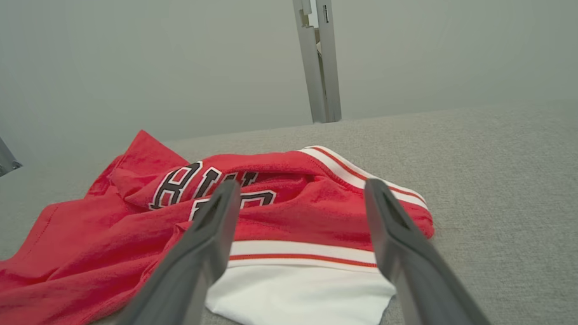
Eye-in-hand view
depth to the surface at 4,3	73.2 centimetres.
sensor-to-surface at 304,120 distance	79.3 centimetres.
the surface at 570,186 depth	26.5 centimetres.
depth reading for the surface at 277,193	25.3 centimetres.
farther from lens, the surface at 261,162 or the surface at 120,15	The surface at 120,15.
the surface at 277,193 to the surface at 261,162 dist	2.8 centimetres.
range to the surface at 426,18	63.4 centimetres.
